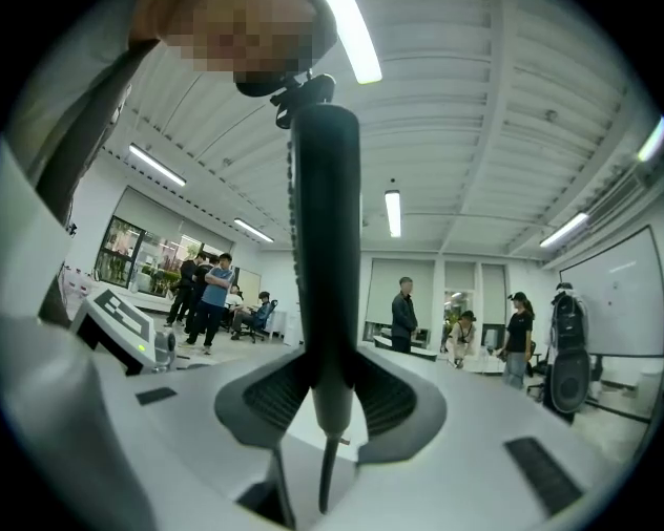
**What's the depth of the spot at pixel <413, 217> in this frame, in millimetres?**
2519 millimetres

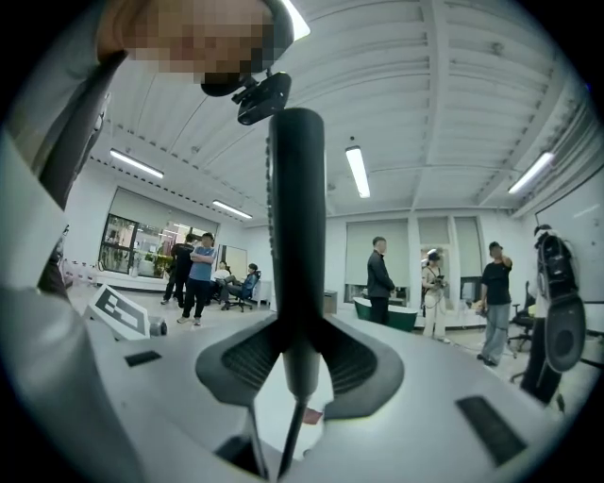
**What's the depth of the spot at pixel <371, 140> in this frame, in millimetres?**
1506 millimetres

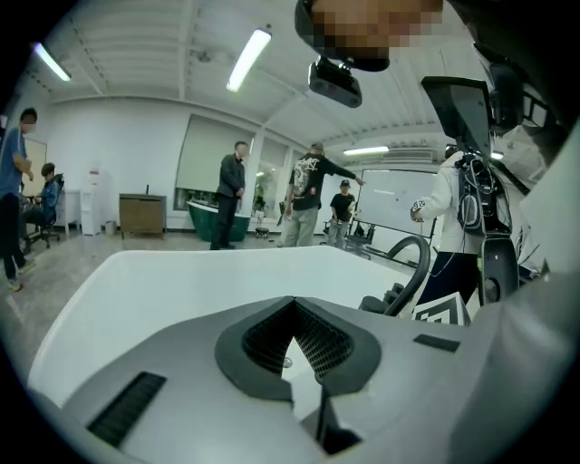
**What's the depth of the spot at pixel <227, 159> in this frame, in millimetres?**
1615 millimetres

